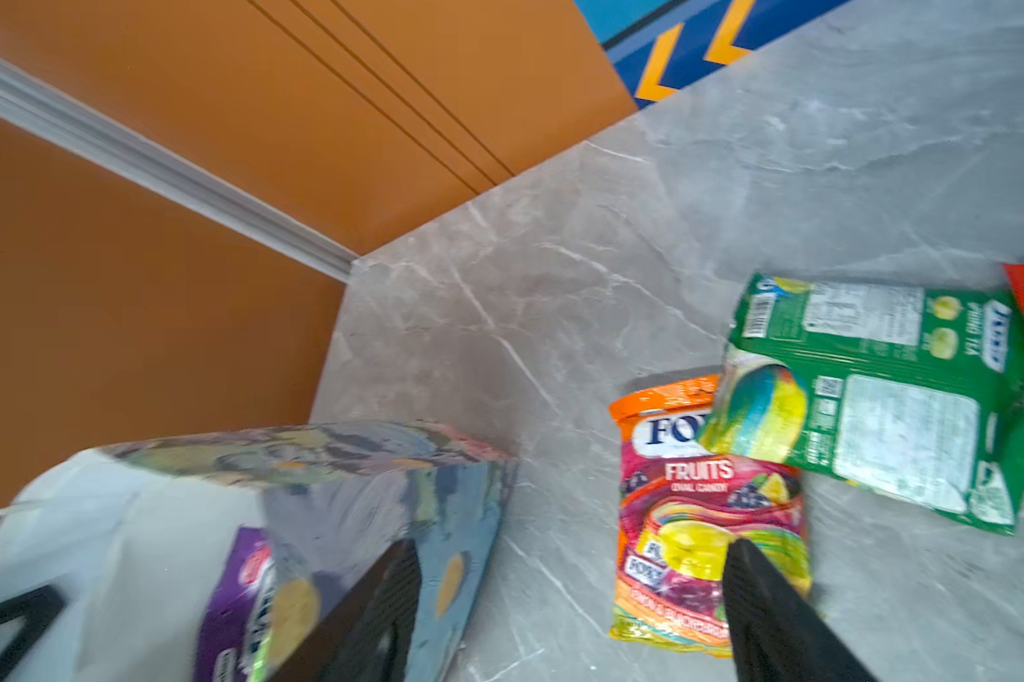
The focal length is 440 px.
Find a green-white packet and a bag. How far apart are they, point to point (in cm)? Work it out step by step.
Green-white packet: at (874, 385), depth: about 25.5 cm
Bag: at (695, 500), depth: about 29.4 cm
Difference across the image: about 12.1 cm
Depth difference = 29.4 - 25.5 = 3.9 cm
Straight-line distance = sqrt(difference across the image^2 + depth difference^2) = sqrt(12.1^2 + 3.9^2) = 12.7 cm
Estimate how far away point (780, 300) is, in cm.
31.8
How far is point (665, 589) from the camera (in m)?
0.280
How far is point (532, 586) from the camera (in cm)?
37.6
